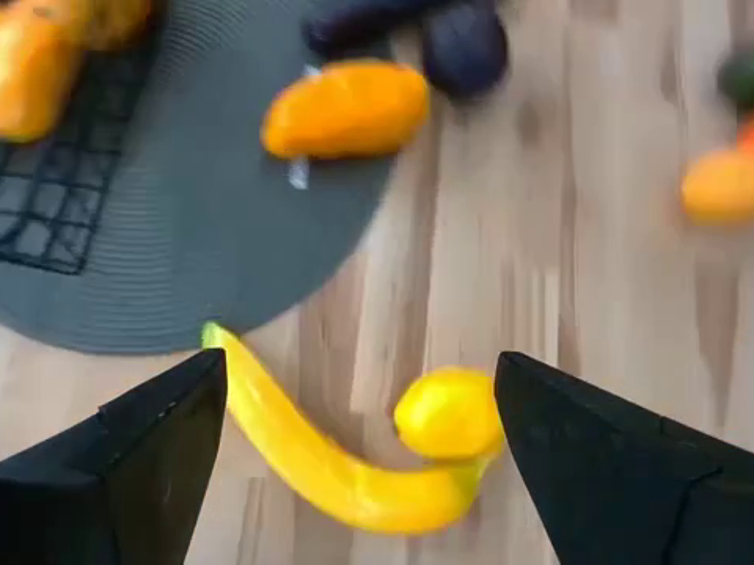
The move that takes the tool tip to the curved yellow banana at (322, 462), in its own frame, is 0.01 m left, 0.14 m down and 0.14 m forward.
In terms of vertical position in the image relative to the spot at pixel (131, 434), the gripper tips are further up.
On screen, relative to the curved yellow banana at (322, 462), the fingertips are higher.
